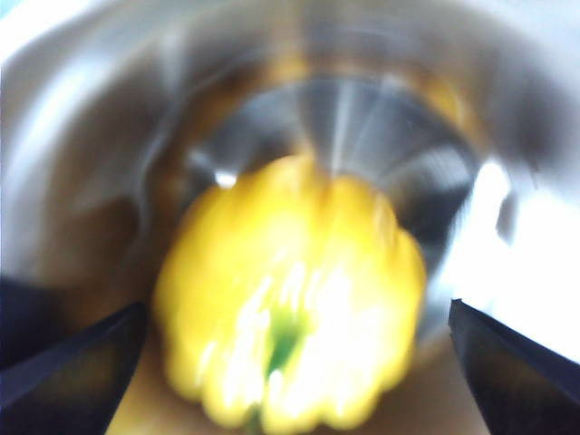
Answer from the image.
Which one's nearer, the point at (242, 169) or the pumpkin @ (290, 335)? -> The pumpkin @ (290, 335), by the look of it.
Estimate the extra distance from the camera to the point at (522, 75) compared with the point at (85, 146). (Unit: m) -> Roughly 0.022 metres.
Tell me how far into the scene the point at (316, 300) sits, measured from the camera. (Unit: m) -> Roughly 0.105 metres.
Checking: how far is the point at (372, 303) from my camera right now in m? -> That's 0.107 metres.
Please report the distance between the lens and the point at (538, 305). (Unit: m) -> It's about 0.156 metres away.
